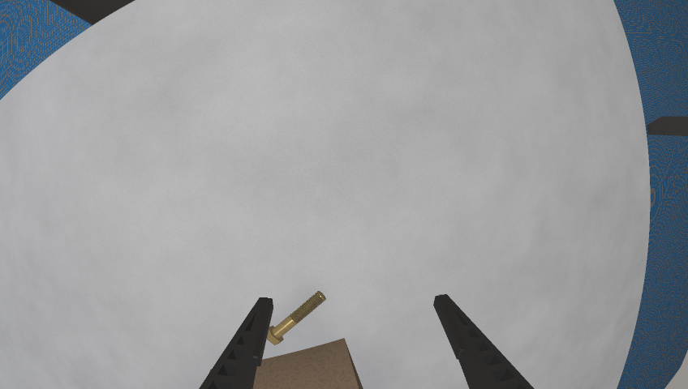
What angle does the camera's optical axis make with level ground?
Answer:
Approximately 78 degrees.
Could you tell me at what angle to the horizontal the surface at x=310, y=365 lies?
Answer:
Approximately 90 degrees.
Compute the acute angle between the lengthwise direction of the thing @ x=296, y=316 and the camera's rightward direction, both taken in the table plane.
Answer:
Approximately 42 degrees.
